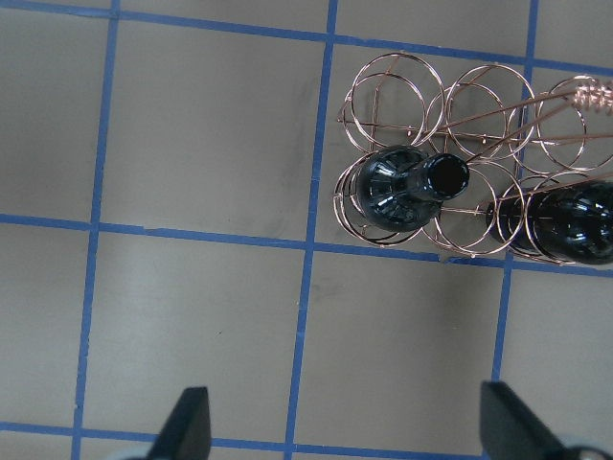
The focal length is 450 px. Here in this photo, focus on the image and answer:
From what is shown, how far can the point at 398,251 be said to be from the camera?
1.719 ft

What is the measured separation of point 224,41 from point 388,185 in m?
0.29

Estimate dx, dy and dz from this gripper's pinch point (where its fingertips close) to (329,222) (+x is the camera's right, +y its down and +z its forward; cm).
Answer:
(1.2, -6.6, 35.9)

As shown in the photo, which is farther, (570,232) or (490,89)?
(490,89)

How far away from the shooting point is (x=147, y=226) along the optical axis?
0.51 meters

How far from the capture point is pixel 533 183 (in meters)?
0.53

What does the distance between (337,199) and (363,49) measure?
0.576ft

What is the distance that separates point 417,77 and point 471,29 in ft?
0.28

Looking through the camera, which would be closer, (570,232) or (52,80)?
(570,232)

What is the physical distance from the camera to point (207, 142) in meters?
0.51

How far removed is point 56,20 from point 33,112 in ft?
0.35

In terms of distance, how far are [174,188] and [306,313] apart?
209mm

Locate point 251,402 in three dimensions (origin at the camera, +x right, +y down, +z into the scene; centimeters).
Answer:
(-6.7, 20.3, 52.3)

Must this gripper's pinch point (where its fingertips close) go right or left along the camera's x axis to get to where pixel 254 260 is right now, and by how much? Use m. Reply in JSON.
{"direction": "left", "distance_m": 0.075}

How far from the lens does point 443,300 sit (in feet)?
1.74

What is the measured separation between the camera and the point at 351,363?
0.53 metres

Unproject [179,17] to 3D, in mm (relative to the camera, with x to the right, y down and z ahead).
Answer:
(-145, -239, 502)

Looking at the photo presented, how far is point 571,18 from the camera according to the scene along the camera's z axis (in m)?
0.52

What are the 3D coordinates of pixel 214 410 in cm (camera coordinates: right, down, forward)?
(-11.0, 21.1, 52.1)

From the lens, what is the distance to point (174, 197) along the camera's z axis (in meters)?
0.51

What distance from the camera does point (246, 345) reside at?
1.705ft

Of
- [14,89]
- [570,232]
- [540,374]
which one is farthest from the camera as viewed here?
[540,374]

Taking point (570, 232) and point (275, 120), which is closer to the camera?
point (570, 232)

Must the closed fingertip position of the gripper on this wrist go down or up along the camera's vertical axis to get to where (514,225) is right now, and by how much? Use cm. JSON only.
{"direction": "up", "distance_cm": 6.2}

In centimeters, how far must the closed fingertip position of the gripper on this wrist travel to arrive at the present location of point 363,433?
41.7

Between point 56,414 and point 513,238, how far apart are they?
539mm

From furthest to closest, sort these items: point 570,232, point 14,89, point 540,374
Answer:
point 540,374, point 14,89, point 570,232
